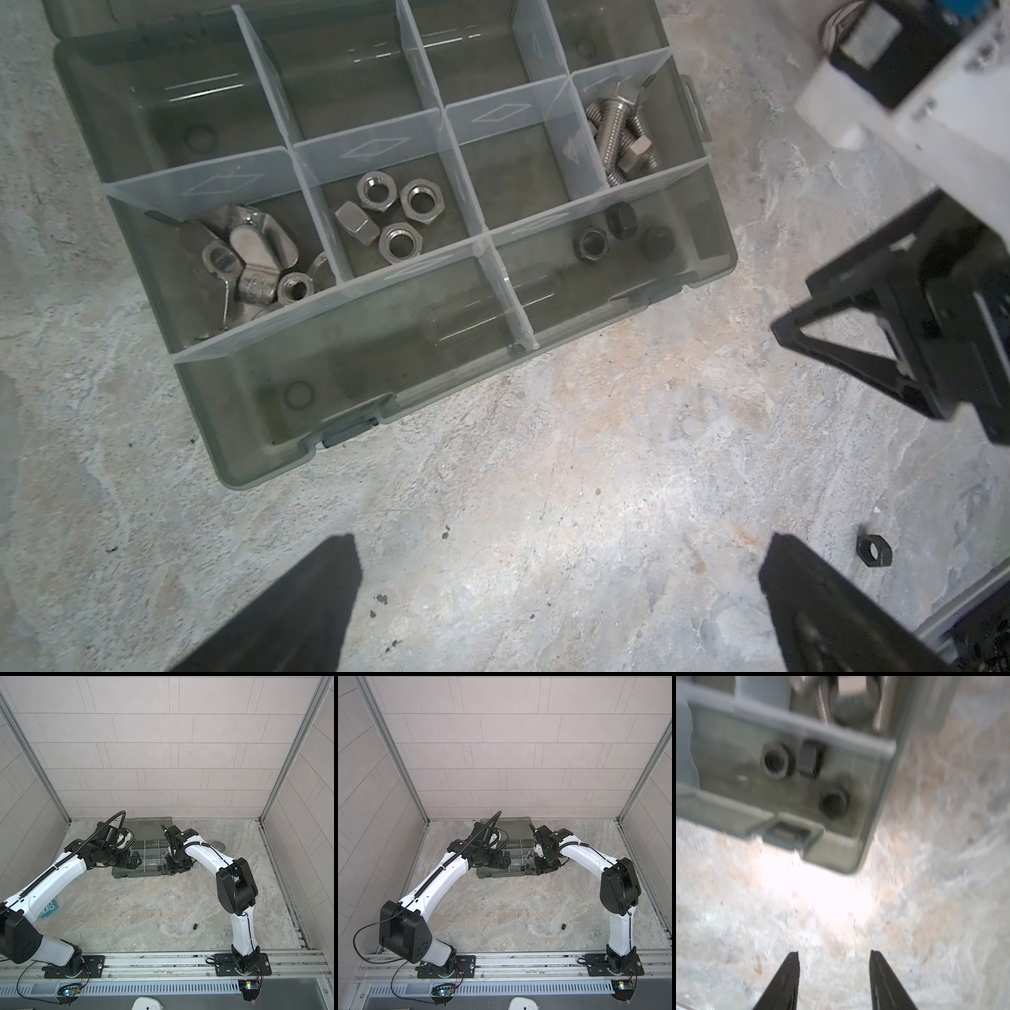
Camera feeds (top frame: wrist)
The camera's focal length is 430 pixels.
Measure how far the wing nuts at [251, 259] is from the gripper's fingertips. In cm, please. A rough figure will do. 22
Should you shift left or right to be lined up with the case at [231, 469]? left
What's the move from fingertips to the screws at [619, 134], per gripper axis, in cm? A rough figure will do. 4 right / 6 up / 23 forward
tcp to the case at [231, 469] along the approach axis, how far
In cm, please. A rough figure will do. 9
